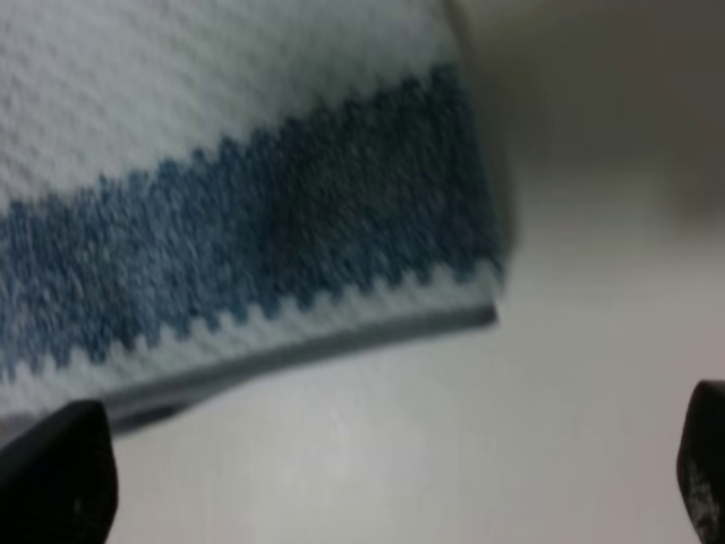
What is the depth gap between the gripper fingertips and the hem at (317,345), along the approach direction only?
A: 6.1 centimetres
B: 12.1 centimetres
A
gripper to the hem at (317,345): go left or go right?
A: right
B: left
B
